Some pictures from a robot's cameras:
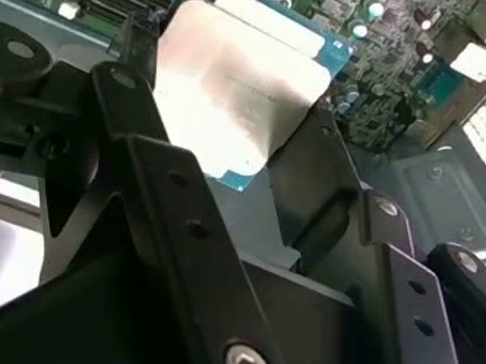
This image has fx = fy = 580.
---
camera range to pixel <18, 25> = 29.1 centimeters.
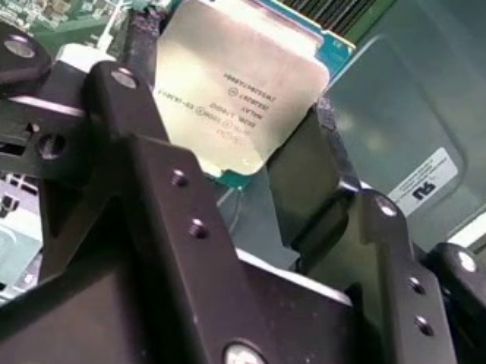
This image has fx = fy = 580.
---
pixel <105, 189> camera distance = 9.0 centimeters.
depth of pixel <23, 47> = 10.1 centimeters.
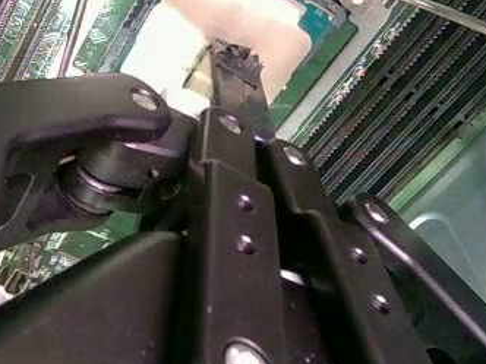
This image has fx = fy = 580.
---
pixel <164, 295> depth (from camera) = 7.7 centimeters.
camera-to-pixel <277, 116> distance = 18.0 centimeters.
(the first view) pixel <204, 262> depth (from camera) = 7.6 centimeters.
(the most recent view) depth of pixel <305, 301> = 9.4 centimeters.
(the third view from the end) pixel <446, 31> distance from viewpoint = 33.4 centimeters.
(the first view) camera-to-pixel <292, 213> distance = 13.9 centimeters.
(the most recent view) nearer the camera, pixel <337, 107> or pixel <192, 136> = Pixel <192, 136>.
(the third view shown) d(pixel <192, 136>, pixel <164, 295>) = 4.8 centimeters.
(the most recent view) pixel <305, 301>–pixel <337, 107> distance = 10.0 centimeters.
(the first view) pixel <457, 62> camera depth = 31.9 centimeters.
